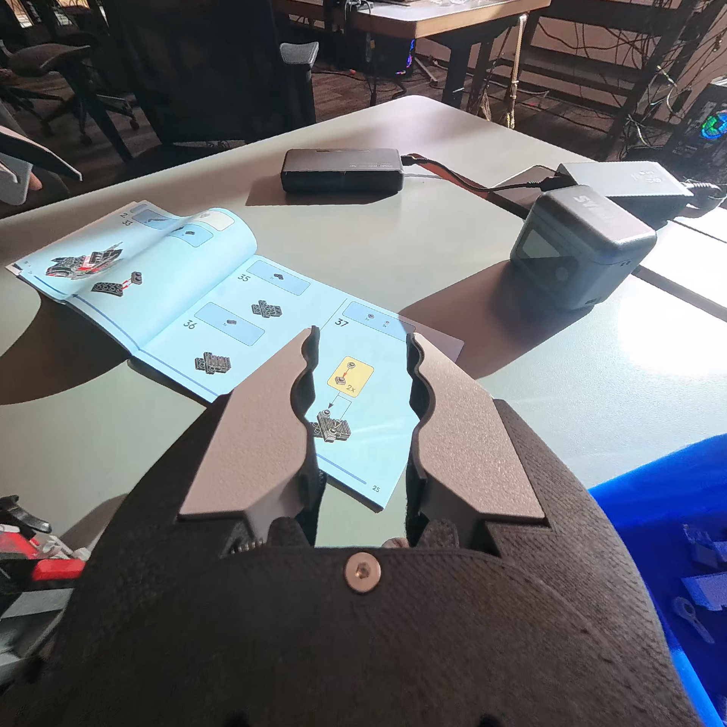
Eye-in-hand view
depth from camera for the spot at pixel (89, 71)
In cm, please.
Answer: Roughly 266.1 centimeters.
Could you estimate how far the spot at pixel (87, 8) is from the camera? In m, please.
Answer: Looks like 2.580 meters.
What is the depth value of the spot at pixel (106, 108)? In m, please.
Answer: Somewhere near 2.438 meters.
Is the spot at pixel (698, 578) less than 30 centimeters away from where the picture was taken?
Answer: Yes.
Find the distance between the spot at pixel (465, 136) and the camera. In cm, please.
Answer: It's roughly 41.7 centimeters from the lens.
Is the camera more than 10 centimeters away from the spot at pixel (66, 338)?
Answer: Yes.
